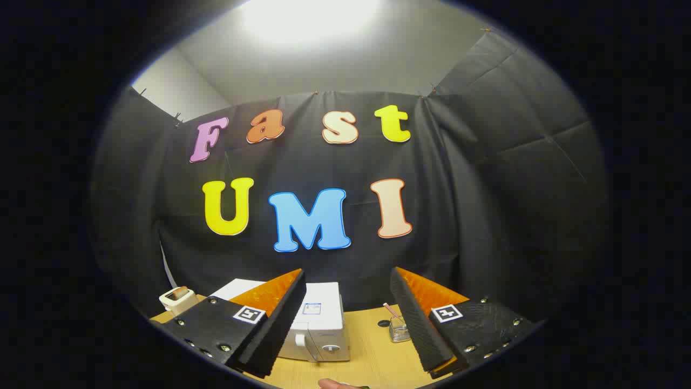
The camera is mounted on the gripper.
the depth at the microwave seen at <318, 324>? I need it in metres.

0.301 m from the camera.

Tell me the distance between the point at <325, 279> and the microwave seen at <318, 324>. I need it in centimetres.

Estimated: 44.5 cm.

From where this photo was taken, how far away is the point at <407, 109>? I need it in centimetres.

It's 93.6 cm away.

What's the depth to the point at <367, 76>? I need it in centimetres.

Somewhere near 158.2 cm.

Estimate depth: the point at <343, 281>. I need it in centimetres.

The depth is 73.9 cm.

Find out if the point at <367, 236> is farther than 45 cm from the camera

Yes

